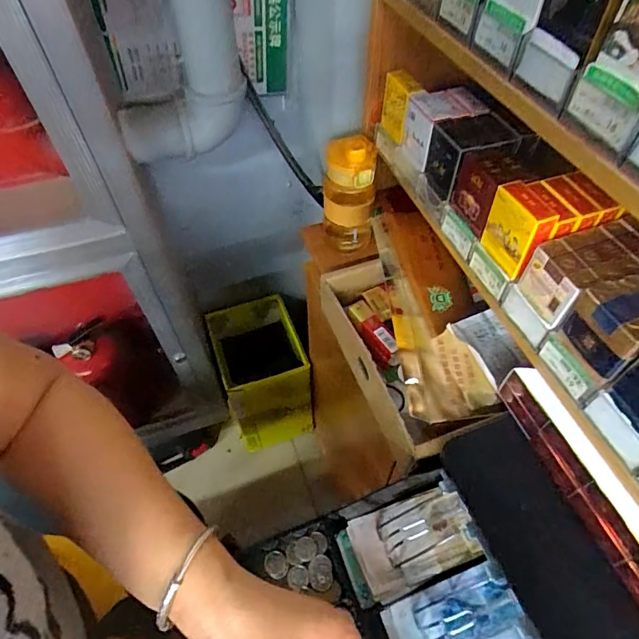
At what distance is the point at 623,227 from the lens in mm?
391

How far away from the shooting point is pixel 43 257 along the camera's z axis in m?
0.64

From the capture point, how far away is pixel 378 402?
53.1 centimetres

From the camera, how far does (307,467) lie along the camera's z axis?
1.34 m

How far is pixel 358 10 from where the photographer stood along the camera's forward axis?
1.854 feet

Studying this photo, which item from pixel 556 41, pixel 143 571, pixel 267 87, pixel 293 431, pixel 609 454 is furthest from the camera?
pixel 293 431

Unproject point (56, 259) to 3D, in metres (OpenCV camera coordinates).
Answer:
(-0.380, -0.087, 0.643)

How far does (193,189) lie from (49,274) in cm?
37.1

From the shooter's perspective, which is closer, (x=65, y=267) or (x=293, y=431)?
(x=65, y=267)

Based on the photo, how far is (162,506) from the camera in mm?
286

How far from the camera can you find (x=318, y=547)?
420 mm

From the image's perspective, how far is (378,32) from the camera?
1.919 ft

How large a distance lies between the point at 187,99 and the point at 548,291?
560 millimetres

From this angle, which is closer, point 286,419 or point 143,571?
point 143,571

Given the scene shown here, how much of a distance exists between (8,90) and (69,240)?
0.22 meters

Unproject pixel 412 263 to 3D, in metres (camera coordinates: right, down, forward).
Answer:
(0.128, -0.077, 0.611)

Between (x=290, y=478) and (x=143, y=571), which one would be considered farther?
(x=290, y=478)

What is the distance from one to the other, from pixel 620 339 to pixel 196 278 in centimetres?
97.2

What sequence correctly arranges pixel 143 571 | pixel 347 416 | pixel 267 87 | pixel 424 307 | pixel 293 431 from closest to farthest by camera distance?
pixel 143 571 < pixel 424 307 < pixel 267 87 < pixel 347 416 < pixel 293 431

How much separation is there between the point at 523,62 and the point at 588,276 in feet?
0.58

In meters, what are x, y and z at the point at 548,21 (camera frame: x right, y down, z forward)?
(0.167, -0.217, 0.323)

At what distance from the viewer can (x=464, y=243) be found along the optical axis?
47.5cm

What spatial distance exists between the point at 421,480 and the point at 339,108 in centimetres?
76.7
